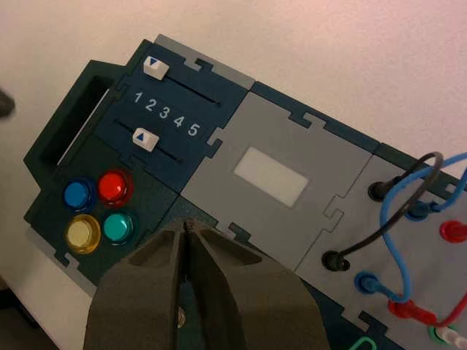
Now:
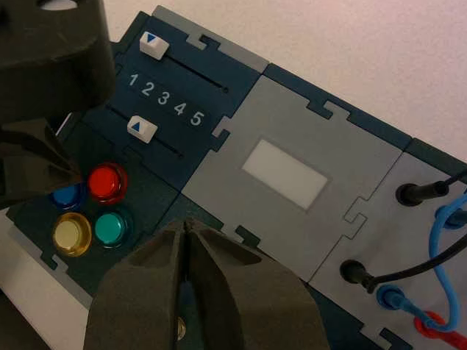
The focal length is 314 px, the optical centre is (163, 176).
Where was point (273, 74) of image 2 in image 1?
[259, 90]
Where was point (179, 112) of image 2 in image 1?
[178, 124]
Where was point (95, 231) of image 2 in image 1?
[104, 231]
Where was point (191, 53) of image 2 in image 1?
[188, 74]
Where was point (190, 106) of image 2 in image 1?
[187, 119]
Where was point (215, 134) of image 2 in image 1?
[210, 142]
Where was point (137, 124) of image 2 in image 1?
[141, 135]
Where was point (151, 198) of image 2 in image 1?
[154, 200]
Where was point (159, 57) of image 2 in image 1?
[160, 78]
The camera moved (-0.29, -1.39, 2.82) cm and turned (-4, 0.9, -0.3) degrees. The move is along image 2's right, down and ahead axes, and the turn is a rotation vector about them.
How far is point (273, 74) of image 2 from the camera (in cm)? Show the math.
Same point in image 1: (259, 90)
Lens distortion: small
With the camera's turn undone = (259, 90) rotated by (4, -0.9, 0.3) degrees = (256, 67)
Disparity in x = 256 - 273 = -17 px
Pixels from centre = 256 - 163 = 93 px
Depth = (focal length * move right - pixels from centre * move ahead) / disparity = (314 * (-0.29) - 93 * 2.82) / (-17) = (-91.06 - 262.26) / (-17) = -353.32 / (-17) = 20.8 cm
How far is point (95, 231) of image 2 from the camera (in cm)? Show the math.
Same point in image 1: (104, 231)
Lens distortion: small
With the camera's turn undone = (104, 231) rotated by (4, -0.9, 0.3) degrees = (99, 208)
Disparity in y = 208 - 231 = -23 px
Pixels from centre = 208 - 176 = 32 px
Depth = (focal length * move down - pixels from centre * move ahead) / disparity = (314 * (-1.39) - 32 * 2.82) / (-23) = (-436.46 - 90.24) / (-23) = -526.7 / (-23) = 22.9 cm
